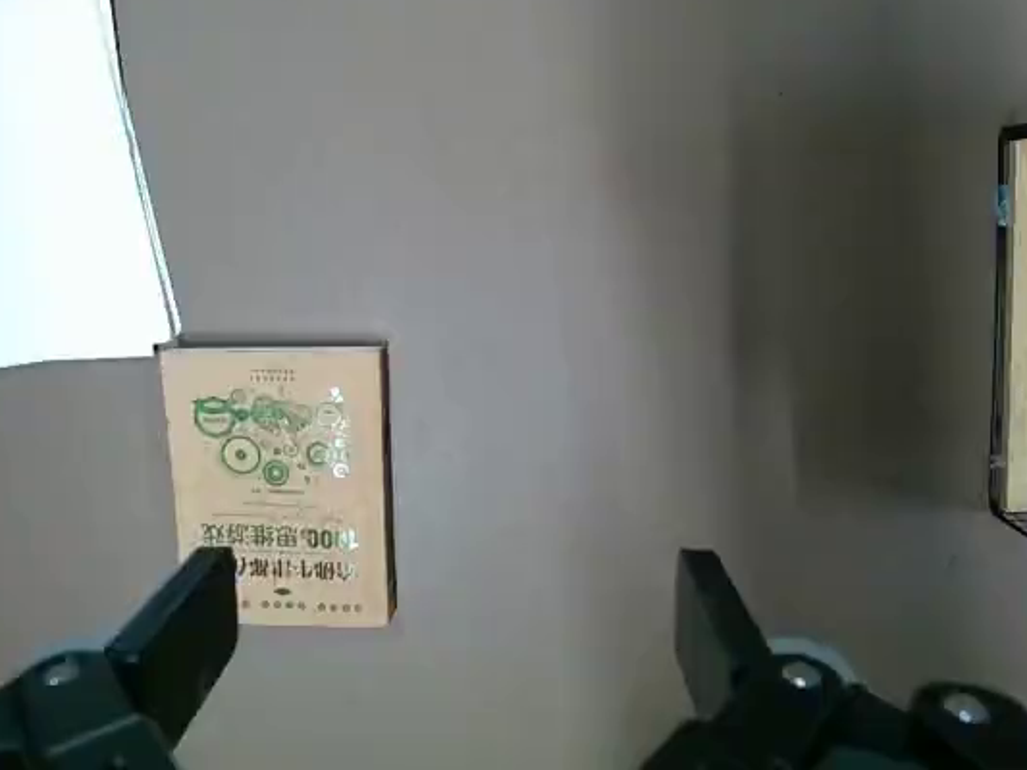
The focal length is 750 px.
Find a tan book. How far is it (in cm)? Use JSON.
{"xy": [276, 432], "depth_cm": 58.5}
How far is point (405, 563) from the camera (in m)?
0.613
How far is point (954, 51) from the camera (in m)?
0.534
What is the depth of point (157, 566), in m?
0.623
